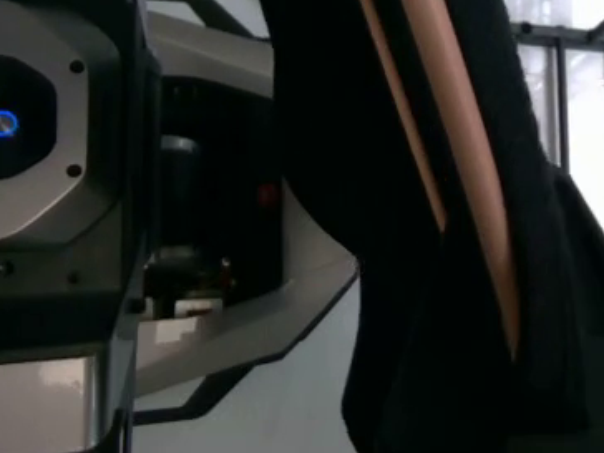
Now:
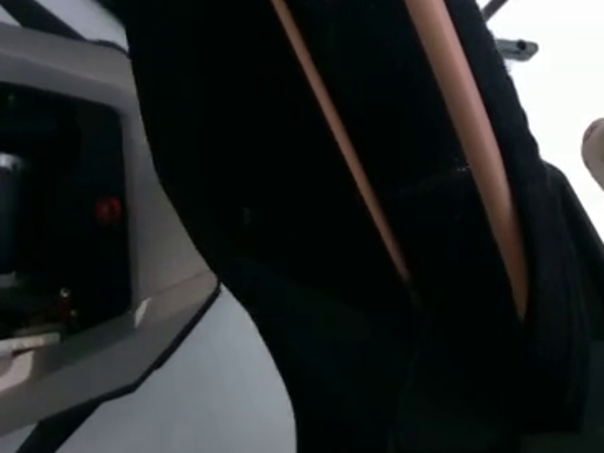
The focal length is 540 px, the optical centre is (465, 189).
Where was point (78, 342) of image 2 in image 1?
[239, 310]
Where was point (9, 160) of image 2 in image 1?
[189, 144]
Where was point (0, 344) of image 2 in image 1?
[178, 303]
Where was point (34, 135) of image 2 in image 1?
[210, 123]
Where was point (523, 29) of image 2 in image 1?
out of view
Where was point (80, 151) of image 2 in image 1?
[246, 140]
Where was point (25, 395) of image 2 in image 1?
[197, 352]
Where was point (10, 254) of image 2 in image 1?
[188, 227]
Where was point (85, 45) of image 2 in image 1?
[253, 42]
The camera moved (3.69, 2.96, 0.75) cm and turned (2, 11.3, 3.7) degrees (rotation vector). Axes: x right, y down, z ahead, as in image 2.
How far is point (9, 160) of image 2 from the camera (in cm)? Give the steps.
Same point in image 1: (189, 144)
Lens distortion: too large to triangulate
Estimated depth ≈ 67.9 cm
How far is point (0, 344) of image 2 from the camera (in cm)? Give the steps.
Same point in image 1: (178, 303)
Lens distortion: too large to triangulate
Estimated depth ≈ 68.6 cm
